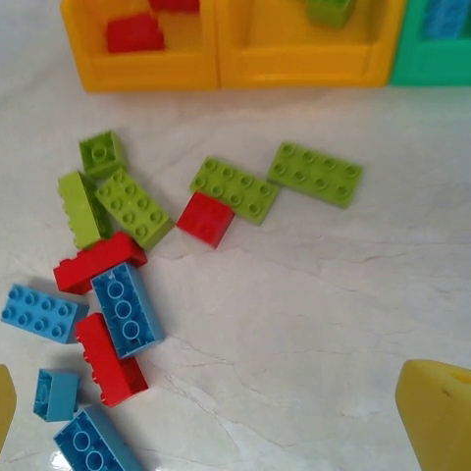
Question: Keeping the small red brick at column 205, row 219 where it is, which way must the green container at column 452, row 69 be moved to reach it, right or left?
Answer: Left.

Question: On the screen, which way vertically is the small red brick at column 205, row 219 from the green container at column 452, row 69? Up or down?
Answer: Down.

Question: Does forward motion of 8 centimetres put the gripper's fingertips on the near side of the point level with the green container at column 452, row 69?
Answer: Yes.

